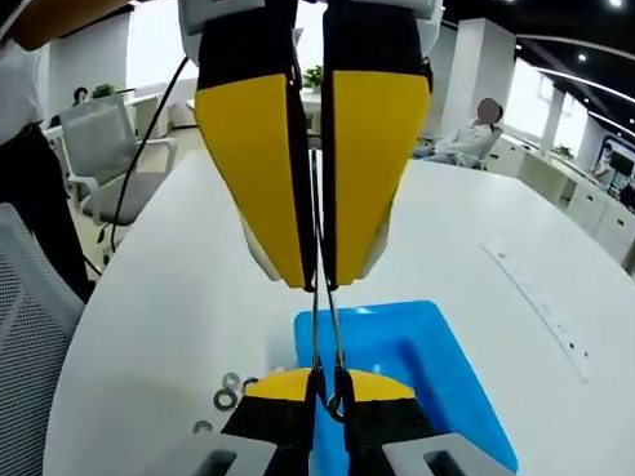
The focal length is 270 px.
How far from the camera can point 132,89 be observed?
3082 millimetres

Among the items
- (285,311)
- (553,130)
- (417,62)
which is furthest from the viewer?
(553,130)

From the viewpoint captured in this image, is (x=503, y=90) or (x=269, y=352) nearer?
(x=269, y=352)

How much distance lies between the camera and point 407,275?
0.327 metres

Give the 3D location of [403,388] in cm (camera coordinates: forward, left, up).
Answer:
(8.1, -2.9, -5.2)

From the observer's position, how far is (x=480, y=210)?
0.532 metres

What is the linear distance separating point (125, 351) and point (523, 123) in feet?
18.175

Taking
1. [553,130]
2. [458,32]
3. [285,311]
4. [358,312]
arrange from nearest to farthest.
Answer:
[358,312]
[285,311]
[458,32]
[553,130]

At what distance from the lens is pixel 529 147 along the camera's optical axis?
2.340 m

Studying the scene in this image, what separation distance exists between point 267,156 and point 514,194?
2.991ft

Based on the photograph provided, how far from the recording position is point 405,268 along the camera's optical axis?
1.104 ft

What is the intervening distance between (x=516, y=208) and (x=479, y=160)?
68.22 inches

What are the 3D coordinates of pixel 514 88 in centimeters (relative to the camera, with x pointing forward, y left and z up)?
(322.4, -329.0, 261.8)

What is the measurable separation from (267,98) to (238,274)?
271 millimetres

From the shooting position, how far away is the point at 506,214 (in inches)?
21.31

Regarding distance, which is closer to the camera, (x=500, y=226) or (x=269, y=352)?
(x=269, y=352)

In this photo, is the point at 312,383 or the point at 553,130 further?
the point at 553,130

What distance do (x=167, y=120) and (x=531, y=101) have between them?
20.742 feet

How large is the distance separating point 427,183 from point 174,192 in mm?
564

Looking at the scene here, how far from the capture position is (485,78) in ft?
10.023

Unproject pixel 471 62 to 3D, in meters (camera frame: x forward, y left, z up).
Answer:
(3.008, -2.272, 2.701)

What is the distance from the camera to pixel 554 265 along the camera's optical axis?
15.02 inches

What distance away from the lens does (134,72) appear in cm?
312.8
